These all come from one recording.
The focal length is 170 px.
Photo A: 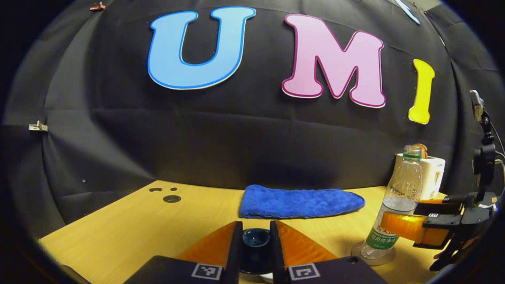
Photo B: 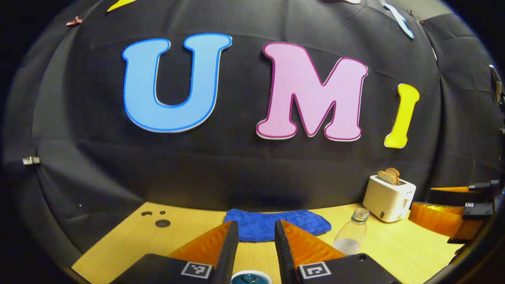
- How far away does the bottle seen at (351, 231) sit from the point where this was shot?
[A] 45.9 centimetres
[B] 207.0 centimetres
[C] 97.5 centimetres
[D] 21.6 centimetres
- [D]
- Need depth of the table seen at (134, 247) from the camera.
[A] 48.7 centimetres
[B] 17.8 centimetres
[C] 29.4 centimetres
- [C]
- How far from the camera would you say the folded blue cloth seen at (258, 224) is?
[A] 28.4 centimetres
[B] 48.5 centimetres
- [B]
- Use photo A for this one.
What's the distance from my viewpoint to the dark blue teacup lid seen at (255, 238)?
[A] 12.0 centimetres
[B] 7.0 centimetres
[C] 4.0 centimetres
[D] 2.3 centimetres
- [A]
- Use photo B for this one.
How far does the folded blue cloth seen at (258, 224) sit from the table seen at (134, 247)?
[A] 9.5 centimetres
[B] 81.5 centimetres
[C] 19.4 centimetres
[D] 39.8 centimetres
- [D]
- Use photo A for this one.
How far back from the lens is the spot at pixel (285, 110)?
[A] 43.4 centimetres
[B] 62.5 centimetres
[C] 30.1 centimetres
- [A]
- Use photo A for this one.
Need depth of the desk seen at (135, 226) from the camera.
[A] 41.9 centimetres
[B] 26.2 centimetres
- [B]
